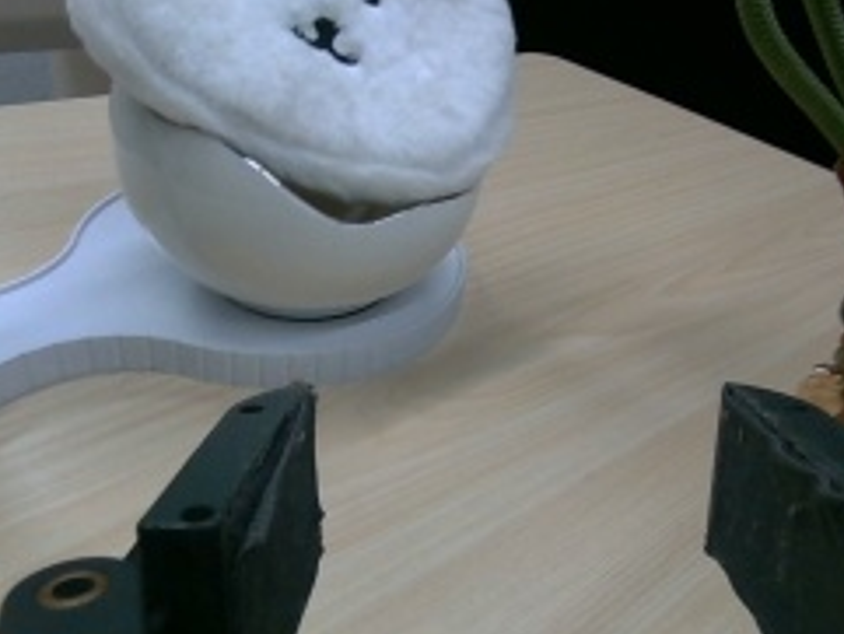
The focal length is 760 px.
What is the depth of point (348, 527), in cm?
23.1
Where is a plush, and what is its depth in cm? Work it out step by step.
Pixel: (337, 64)
Opposite edges: (117, 85), (509, 85)
Span in the image = 509 - 117 = 392 px
Real span ≈ 12.8 cm
Depth = focal length · real span / span in the image = 760 · 12.8 / 392 = 24.8 cm
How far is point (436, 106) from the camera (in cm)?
25.2
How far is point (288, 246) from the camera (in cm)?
24.1
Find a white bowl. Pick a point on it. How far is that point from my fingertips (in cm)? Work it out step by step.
Where the fingertips would meet: at (523, 436), depth ≈ 11.4 cm
White bowl: at (302, 264), depth ≈ 24.7 cm
Ahead = object depth - fingertip depth = 24.7 - 11.4 = 13.3 cm
Right of the fingertips ≈ -6.0 cm
Down from the fingertips ≈ -4.7 cm
Distance = √(ahead² + right² + down²) = √(13.3² + (-6.0)² + (-4.7)²) = 15.3 cm
